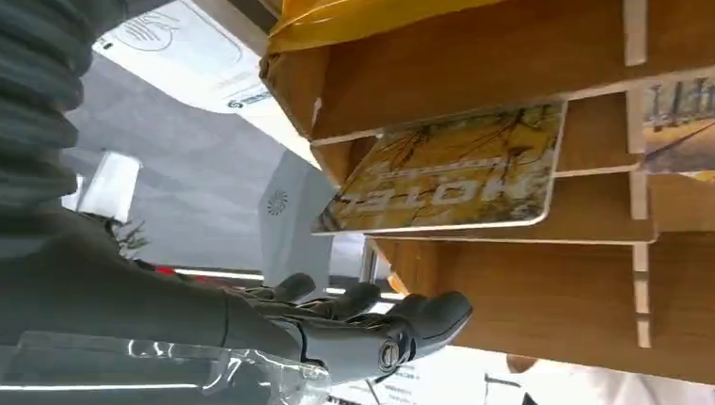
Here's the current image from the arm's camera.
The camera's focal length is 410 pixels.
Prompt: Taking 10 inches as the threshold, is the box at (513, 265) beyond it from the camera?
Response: No

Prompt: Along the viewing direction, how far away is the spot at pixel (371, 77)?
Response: 5.5 inches

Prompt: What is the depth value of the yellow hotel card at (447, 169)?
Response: 3.8 inches

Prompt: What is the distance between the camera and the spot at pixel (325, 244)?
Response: 54.8 inches

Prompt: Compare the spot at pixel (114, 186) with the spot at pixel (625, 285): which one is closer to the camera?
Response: The spot at pixel (625, 285)

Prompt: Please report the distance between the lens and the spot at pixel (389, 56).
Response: 5.4 inches

